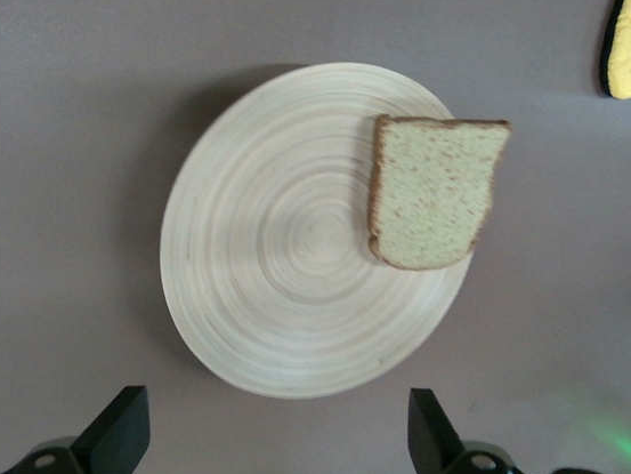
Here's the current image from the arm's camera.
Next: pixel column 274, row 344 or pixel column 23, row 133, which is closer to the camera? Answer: pixel column 23, row 133
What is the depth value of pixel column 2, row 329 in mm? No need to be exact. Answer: approximately 328 mm
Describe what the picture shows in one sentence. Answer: A slice of bread, or a toy one, rests on the right side of a round, pale plate with a ringed pattern on a grey surface, with two black gripper fingers at the bottom and part of a yellow and black object at the top right.
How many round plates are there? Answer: Just one
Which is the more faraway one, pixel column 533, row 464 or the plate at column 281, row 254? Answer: pixel column 533, row 464
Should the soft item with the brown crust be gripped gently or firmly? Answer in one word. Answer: Gently
